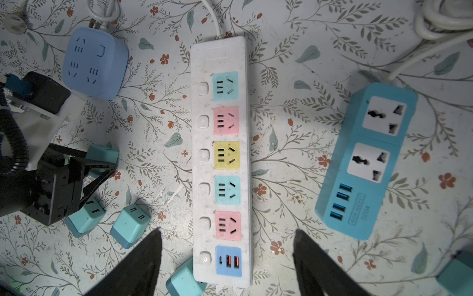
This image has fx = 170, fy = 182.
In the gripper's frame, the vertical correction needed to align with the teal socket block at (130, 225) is 13 cm down.
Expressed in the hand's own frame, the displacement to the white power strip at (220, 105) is 1 cm left, 3 cm up and 15 cm forward.
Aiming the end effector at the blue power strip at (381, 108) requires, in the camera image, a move up.
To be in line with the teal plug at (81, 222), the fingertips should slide 23 cm left.
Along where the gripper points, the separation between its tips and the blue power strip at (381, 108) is 11 cm.
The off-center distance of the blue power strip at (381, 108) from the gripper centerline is 17 cm right.
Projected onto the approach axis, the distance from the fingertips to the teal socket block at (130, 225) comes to 11 cm.
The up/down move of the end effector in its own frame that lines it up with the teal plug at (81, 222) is 14 cm down.
